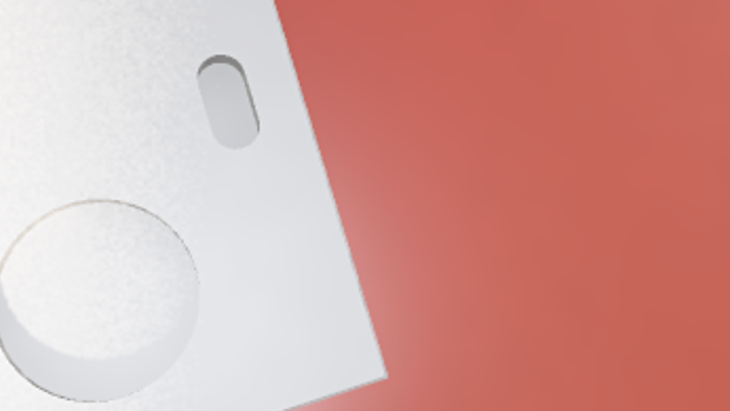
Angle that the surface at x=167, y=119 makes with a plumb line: 90°
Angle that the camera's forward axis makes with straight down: 11°
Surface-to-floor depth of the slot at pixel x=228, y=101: 5 mm
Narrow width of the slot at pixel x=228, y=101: 7 mm
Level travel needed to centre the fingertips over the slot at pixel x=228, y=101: 56 mm
